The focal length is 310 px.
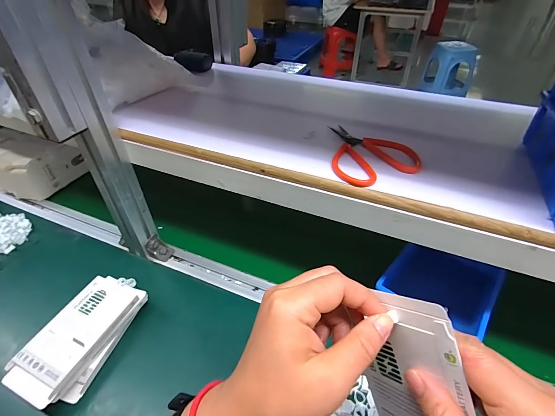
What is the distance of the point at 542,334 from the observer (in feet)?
1.605

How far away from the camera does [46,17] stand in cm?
30.8

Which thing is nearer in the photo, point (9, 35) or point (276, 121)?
point (9, 35)

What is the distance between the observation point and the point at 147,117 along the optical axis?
529mm

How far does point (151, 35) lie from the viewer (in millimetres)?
1083

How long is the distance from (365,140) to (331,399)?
11.63 inches

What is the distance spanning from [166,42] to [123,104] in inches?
29.46

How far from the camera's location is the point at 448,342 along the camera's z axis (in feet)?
0.601

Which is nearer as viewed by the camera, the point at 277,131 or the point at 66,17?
the point at 66,17

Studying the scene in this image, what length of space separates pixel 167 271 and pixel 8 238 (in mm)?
305

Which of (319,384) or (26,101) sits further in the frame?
(26,101)

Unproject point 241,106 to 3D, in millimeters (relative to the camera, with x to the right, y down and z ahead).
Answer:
(-77, -216, 657)

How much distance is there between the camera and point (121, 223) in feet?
1.629

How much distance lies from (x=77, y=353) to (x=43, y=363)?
0.038 metres

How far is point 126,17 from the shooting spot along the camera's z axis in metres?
1.084

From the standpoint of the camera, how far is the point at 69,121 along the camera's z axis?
358 mm

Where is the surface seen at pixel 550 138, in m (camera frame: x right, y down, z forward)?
(0.288, -0.074, 0.330)

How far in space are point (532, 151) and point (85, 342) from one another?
0.589m

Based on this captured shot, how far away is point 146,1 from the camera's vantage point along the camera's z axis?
104.7 cm

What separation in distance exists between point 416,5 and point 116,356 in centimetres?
275.7

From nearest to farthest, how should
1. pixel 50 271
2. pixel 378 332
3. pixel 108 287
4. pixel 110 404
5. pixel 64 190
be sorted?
pixel 378 332 → pixel 110 404 → pixel 108 287 → pixel 50 271 → pixel 64 190

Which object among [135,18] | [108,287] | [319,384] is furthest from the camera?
[135,18]

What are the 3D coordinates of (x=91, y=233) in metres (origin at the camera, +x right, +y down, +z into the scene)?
(-0.353, 0.047, 0.593)
